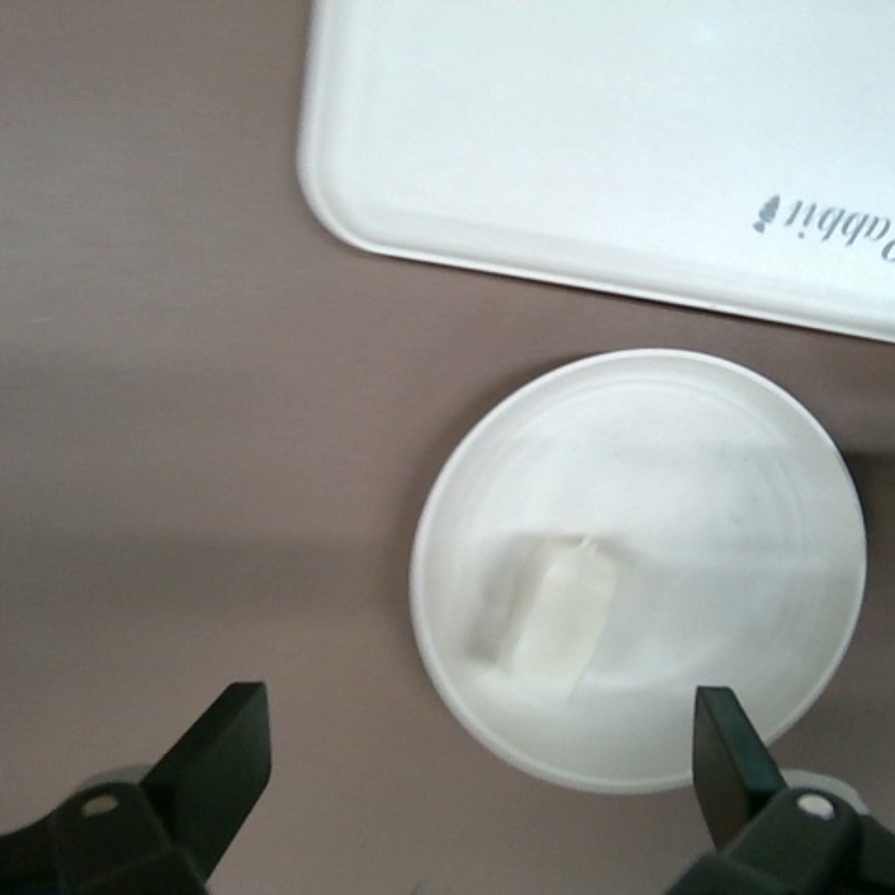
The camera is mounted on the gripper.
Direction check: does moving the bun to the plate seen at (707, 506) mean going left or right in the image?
Right.
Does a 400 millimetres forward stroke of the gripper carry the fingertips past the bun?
Yep.
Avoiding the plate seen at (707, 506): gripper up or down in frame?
Down.
